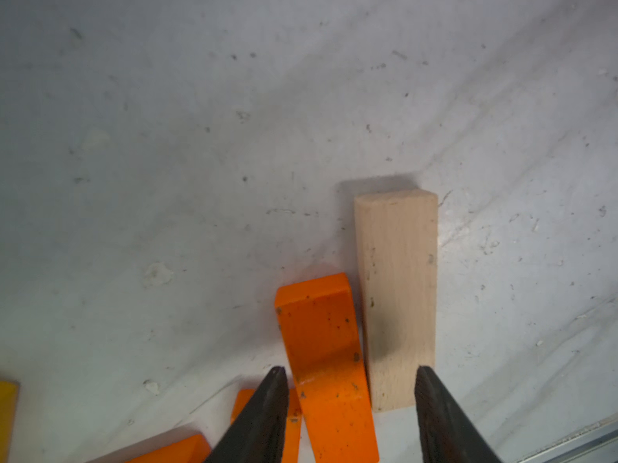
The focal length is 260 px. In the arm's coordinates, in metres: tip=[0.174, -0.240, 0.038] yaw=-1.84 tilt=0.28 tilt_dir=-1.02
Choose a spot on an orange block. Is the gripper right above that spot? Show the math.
Orange block: at (322, 338)
Where the gripper would land: (339, 354)
Error right in the image ≈ -0.006 m
Error up in the image ≈ 0.008 m
Image right, in the arm's axes = (cos(yaw), sin(yaw)) = (cos(-1.84), sin(-1.84)) = (-0.266, -0.964)
Image up, in the arm's axes = (-sin(yaw), cos(yaw)) = (0.964, -0.266)
Move = error right · image right + error up · image up = -0.006 · (-0.266, -0.964) + 0.008 · (0.964, -0.266) = (0.009, 0.004) m
Target = tip + move = (0.174, -0.240) + (0.009, 0.004) = (0.183, -0.236) m
Distance to move = √(0.009² + 0.004²) = 0.010 m
Lined up (within 0.02 m)? 0.010 < 0.02, so yes
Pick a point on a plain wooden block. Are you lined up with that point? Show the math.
Plain wooden block: at (398, 285)
Where the gripper would land: (339, 354)
Error right in the image ≈ 0.023 m
Error up in the image ≈ 0.027 m
Image right, in the arm's axes = (cos(yaw), sin(yaw)) = (cos(-1.84), sin(-1.84)) = (-0.266, -0.964)
Image up, in the arm's axes = (-sin(yaw), cos(yaw)) = (0.964, -0.266)
Move = error right · image right + error up · image up = 0.023 · (-0.266, -0.964) + 0.027 · (0.964, -0.266) = (0.020, -0.029) m
Target = tip + move = (0.174, -0.240) + (0.020, -0.029) = (0.194, -0.269) m
Distance to move = √(0.020² + (-0.029)²) = 0.035 m
Lined up (within 0.02 m)? 0.035 ≥ 0.02, so no
